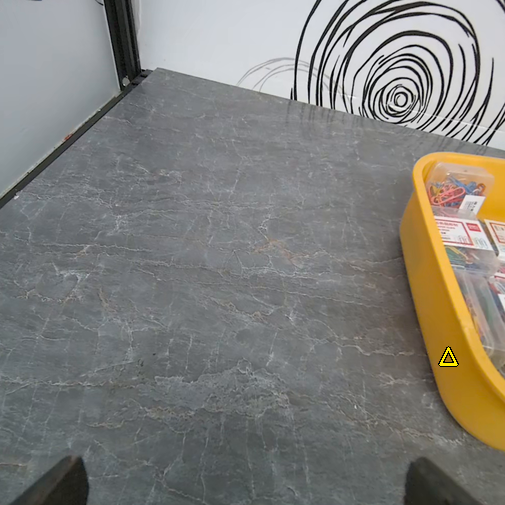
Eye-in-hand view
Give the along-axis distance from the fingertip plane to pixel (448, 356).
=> around 11.8 cm
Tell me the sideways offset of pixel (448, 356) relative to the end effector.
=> right by 13.5 cm
